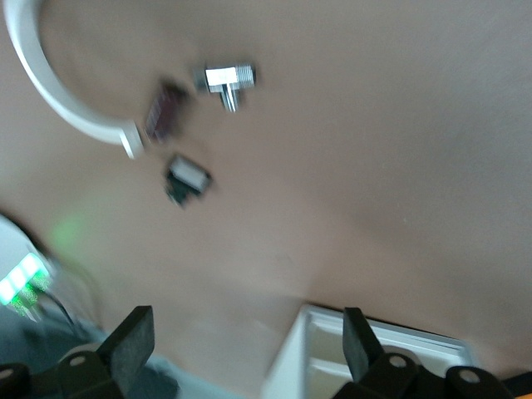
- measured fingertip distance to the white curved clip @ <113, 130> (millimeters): 295
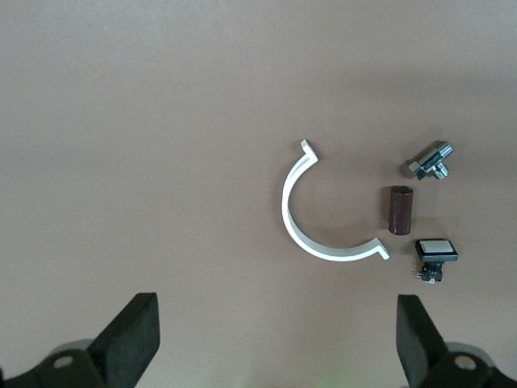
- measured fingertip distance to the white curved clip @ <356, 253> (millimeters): 409
